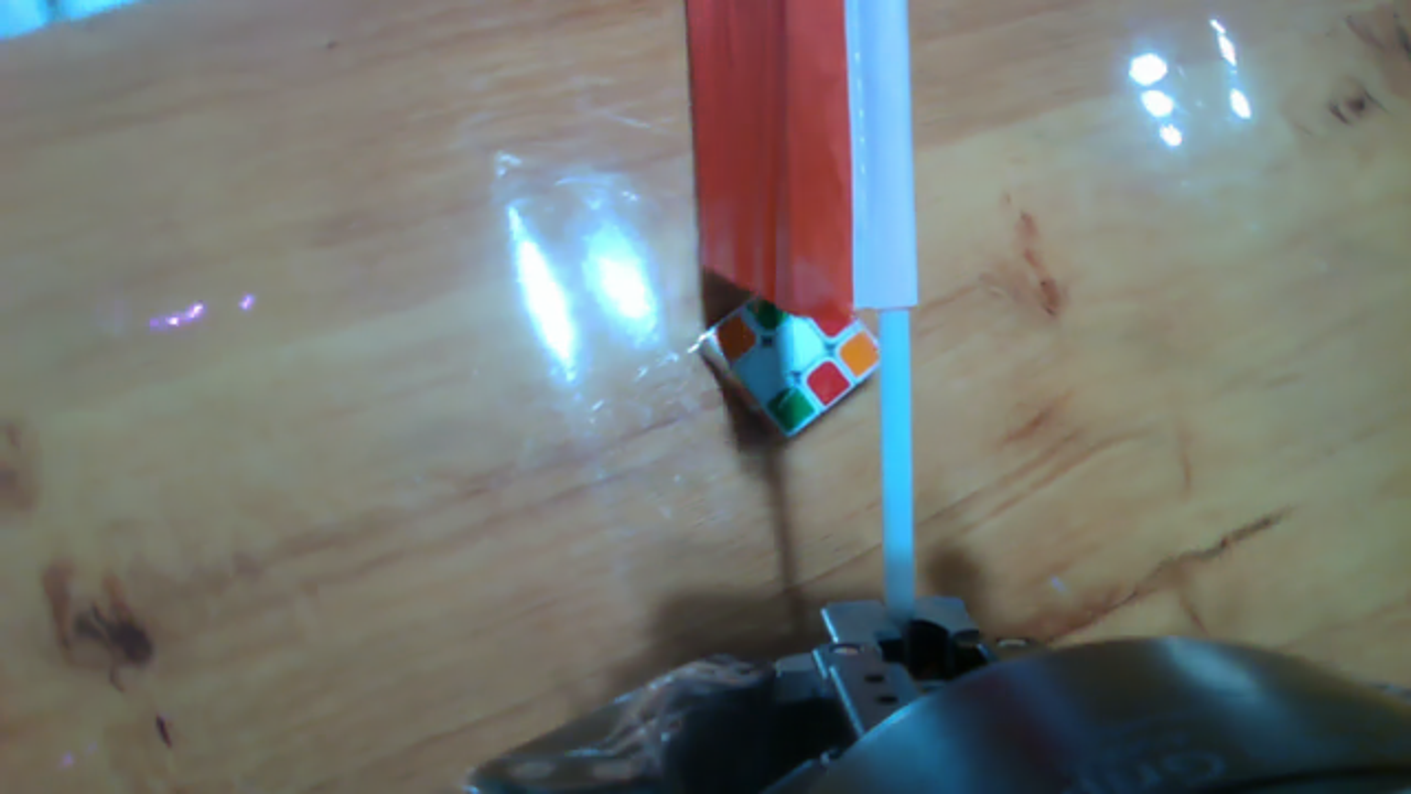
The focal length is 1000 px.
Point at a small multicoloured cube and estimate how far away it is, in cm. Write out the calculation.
Position in the image: (801, 360)
Opposite edges: (750, 301), (841, 397)
Span in the image = √((841 − 750)² + (397 − 301)²) = 132 px
True span ≈ 5.4 cm
Depth = focal length × true span ÷ span in the image = 1000 × 5.4 ÷ 132 = 40.9 cm
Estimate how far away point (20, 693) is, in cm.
42.5
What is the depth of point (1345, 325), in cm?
48.8
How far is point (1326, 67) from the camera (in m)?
0.49
